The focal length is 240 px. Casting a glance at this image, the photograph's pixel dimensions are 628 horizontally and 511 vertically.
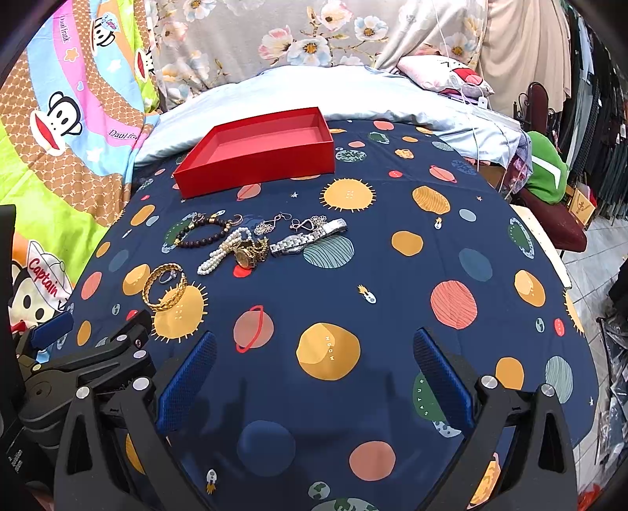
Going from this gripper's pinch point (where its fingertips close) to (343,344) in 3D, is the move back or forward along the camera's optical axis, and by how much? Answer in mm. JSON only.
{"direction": "forward", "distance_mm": 46}

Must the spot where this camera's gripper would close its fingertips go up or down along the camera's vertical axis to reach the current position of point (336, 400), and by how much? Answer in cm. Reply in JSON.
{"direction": "down", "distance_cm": 5.6}

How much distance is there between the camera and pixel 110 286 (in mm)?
233

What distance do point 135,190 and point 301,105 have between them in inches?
18.75

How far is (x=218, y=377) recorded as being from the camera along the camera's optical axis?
163mm

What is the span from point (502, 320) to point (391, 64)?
4.310 feet

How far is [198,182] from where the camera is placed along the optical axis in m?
0.318

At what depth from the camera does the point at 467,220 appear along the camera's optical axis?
253 mm

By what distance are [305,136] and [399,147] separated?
0.616 ft

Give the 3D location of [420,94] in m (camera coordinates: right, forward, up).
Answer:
(0.382, 0.669, 0.620)

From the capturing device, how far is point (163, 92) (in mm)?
799

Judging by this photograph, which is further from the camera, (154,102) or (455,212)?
(154,102)

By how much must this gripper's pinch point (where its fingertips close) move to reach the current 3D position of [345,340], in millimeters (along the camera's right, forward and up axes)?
(22, 48, -21)

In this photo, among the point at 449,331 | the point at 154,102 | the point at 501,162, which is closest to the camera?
the point at 449,331

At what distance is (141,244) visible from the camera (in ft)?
0.920

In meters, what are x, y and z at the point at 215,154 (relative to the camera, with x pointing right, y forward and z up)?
(-0.210, 0.444, 0.232)

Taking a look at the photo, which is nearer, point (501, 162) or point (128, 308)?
point (128, 308)

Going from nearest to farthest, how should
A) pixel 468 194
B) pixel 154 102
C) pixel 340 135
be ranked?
pixel 468 194
pixel 340 135
pixel 154 102

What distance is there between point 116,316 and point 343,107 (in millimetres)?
595

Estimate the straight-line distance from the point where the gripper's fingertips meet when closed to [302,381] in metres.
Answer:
0.057

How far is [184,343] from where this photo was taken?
18.3 centimetres

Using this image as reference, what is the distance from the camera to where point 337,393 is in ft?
0.497

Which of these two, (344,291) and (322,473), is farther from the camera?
(344,291)

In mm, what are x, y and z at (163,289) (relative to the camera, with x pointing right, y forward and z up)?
(-164, 225, -26)

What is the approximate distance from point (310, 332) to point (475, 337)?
0.138 meters

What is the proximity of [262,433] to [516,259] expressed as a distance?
0.301m

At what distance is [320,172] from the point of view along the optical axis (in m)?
0.330
